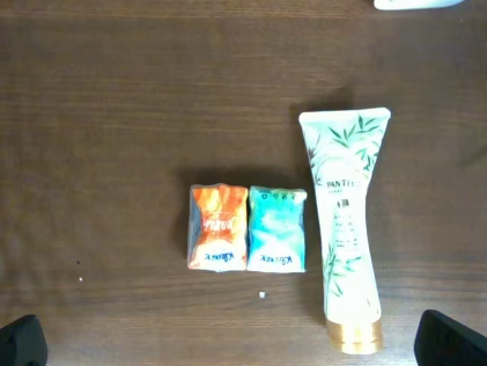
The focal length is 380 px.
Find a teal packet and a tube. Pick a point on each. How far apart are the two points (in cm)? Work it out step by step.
Teal packet: pixel (277, 204), depth: about 32.5 cm
Tube: pixel (341, 132), depth: about 32.3 cm
Offset across the image: about 8.3 cm
Depth offset = 32.5 - 32.3 = 0.2 cm
Straight-line distance = sqrt(offset across the image^2 + depth offset^2) = sqrt(8.3^2 + 0.2^2) = 8.3 cm
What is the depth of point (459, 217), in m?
0.365
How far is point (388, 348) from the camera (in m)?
0.369
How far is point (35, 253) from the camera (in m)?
0.352
